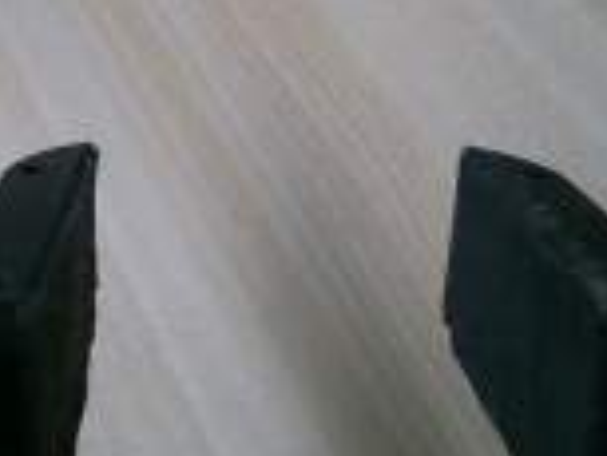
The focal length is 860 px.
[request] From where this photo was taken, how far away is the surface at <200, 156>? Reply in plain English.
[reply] The camera is separated from the surface at <200, 156> by 0.16 m.
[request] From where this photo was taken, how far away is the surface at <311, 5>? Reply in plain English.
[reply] The camera is separated from the surface at <311, 5> by 0.17 m.
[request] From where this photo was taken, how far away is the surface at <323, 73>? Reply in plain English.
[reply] The camera is separated from the surface at <323, 73> by 0.16 m.
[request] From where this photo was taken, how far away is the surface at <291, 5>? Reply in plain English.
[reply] The camera is separated from the surface at <291, 5> by 0.17 m.
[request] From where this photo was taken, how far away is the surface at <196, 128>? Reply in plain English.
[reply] The camera is separated from the surface at <196, 128> by 0.16 m.
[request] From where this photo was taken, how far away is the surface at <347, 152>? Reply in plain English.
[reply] The camera is separated from the surface at <347, 152> by 0.16 m.
